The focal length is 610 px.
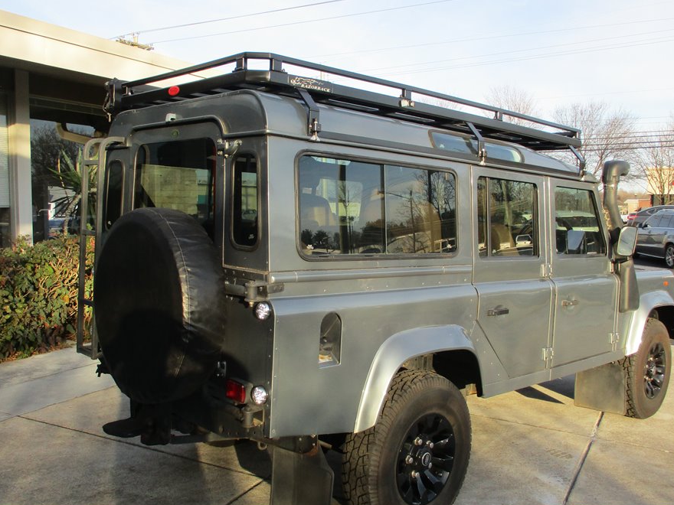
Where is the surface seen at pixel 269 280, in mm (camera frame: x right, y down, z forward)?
(-308, 128, 2817)

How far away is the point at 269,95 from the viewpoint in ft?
9.94

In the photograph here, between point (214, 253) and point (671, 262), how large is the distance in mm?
18948

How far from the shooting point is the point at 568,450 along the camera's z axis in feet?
15.6

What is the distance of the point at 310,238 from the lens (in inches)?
119

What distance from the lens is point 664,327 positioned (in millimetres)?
5614

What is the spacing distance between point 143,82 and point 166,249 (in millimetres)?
1567

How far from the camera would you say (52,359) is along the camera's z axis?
269 inches

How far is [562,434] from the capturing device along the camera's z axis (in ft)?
16.6

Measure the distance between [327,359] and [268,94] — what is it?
1.34 m

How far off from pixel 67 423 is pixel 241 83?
3386 millimetres

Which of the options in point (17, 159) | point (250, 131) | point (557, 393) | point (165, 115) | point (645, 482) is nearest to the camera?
point (250, 131)

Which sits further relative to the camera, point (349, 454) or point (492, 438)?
point (492, 438)

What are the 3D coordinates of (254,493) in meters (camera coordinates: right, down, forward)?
(-0.52, 1.51, 3.87)

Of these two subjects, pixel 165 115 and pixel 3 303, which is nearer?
pixel 165 115

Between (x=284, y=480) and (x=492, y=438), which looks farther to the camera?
(x=492, y=438)

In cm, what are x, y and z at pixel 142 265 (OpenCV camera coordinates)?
(-94, 6, 296)

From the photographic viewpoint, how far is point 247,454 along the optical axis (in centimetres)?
449

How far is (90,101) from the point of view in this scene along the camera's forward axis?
36.3ft

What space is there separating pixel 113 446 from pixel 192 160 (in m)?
2.43

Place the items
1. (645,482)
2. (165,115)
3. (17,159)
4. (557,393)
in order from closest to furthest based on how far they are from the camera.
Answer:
1. (165,115)
2. (645,482)
3. (557,393)
4. (17,159)

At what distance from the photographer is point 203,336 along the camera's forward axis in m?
2.81

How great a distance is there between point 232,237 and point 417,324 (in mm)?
1134
